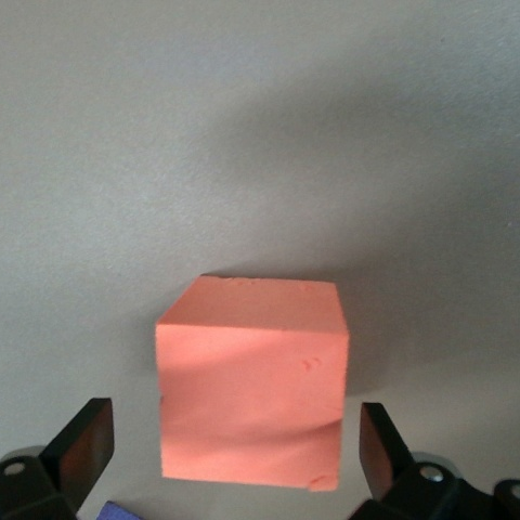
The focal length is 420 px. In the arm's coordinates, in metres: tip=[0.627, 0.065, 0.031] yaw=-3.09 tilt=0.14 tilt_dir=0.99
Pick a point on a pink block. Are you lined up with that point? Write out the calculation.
Pink block: pixel (251, 349)
Going straight down, the gripper lands at: (237, 423)
Gap right in the picture ≈ 0.009 m
Gap up in the picture ≈ 0.041 m
Picture right, in the arm's axes = (cos(yaw), sin(yaw)) = (cos(-3.09), sin(-3.09)) = (-0.999, -0.052)
Picture up, in the arm's axes = (-sin(yaw), cos(yaw)) = (0.052, -0.999)
Move = gap right · picture right + gap up · picture up = 0.009 · (-0.999, -0.052) + 0.041 · (0.052, -0.999) = (-0.007, -0.041) m
Goal = tip + move = (0.627, 0.065) + (-0.007, -0.041) = (0.620, 0.024) m
Length of the move = √((-0.007)² + (-0.041)²) = 0.042 m
Lined up (within 0.02 m)? 0.042 ≥ 0.02, so no
